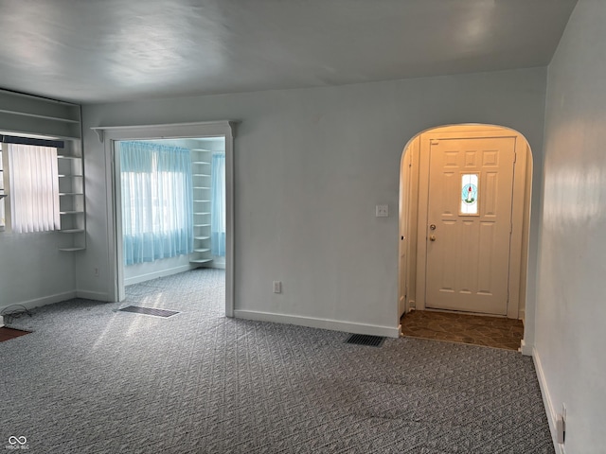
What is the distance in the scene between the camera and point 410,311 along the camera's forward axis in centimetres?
541

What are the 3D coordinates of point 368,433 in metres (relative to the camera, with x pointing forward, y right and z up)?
(2.66, 0.38, -1.20)

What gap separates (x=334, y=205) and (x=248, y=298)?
4.61ft

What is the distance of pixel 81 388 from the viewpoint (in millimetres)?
3236

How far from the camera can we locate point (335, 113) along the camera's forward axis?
4430mm

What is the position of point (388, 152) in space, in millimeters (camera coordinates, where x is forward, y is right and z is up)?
(4277, 798, 693)

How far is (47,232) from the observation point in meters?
5.49

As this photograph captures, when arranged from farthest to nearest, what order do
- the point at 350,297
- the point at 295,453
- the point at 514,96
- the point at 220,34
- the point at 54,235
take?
the point at 54,235
the point at 350,297
the point at 514,96
the point at 220,34
the point at 295,453

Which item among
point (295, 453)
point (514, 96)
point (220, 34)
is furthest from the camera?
point (514, 96)

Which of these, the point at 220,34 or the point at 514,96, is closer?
the point at 220,34

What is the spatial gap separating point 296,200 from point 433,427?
255cm

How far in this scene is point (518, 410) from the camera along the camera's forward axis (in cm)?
293

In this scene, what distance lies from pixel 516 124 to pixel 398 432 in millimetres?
2663

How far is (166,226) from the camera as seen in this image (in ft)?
24.2

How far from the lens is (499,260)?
5.15m

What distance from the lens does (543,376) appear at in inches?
125

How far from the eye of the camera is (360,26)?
2801 millimetres

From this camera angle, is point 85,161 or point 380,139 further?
point 85,161

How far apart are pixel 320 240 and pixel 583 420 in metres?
2.97

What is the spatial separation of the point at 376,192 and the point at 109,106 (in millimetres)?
3382

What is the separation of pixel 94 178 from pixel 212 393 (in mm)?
3587

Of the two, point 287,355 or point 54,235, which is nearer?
point 287,355

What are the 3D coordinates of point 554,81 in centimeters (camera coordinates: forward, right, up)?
(329, 180, 104)
